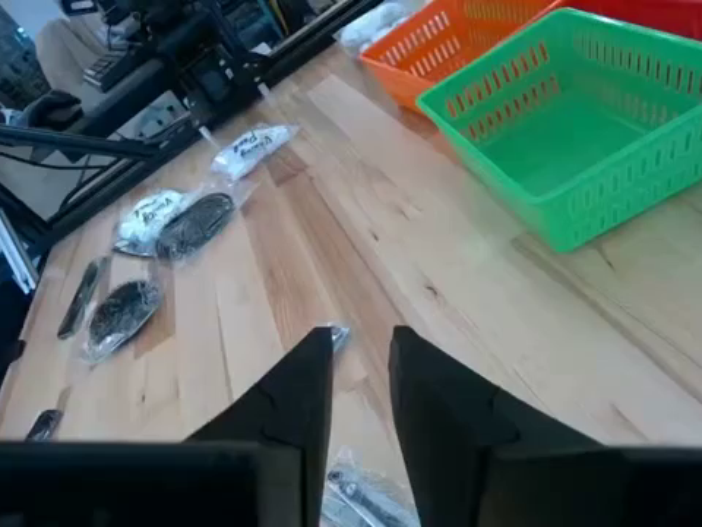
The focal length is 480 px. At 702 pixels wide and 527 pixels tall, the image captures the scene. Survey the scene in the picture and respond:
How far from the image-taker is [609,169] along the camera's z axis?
8.61 inches

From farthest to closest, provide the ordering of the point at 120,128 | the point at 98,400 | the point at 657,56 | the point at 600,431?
the point at 120,128
the point at 98,400
the point at 657,56
the point at 600,431

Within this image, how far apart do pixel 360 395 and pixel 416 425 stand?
0.605 feet

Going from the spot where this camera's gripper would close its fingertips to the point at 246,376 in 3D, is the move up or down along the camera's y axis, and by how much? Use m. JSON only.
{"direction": "down", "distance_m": 0.057}

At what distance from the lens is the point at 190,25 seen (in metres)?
0.619

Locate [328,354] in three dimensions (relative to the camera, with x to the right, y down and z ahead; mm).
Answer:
(-4, 17, 89)

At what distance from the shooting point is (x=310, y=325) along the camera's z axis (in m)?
0.320

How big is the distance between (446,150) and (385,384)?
0.678 ft

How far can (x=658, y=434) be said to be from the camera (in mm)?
191

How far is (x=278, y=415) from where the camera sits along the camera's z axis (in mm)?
65

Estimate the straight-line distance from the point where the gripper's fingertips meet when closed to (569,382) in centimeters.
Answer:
15.0

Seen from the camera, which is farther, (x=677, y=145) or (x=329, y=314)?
(x=329, y=314)

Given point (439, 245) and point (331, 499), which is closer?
point (331, 499)

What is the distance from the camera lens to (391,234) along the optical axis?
13.60 inches

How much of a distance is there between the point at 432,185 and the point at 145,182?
0.501 metres

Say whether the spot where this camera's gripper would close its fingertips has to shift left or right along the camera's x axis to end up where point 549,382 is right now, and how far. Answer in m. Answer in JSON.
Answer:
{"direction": "right", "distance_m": 0.088}

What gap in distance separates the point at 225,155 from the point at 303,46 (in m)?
0.264

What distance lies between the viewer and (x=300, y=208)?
428 mm

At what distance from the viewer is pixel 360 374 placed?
275 millimetres

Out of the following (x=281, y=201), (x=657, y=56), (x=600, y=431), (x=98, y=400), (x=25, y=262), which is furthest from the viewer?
(x=25, y=262)

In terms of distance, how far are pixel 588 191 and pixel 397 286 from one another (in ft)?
0.409

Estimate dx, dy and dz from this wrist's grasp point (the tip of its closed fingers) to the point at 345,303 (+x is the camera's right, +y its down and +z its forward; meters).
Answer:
(-0.006, 0.008, 0.210)

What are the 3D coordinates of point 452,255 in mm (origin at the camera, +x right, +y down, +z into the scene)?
(63, -5, 305)

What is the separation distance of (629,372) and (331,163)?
31.7 cm

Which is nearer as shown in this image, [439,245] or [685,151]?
[685,151]

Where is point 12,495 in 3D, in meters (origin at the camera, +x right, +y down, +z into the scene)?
(-0.026, 0.018, 0.034)

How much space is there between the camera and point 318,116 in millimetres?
545
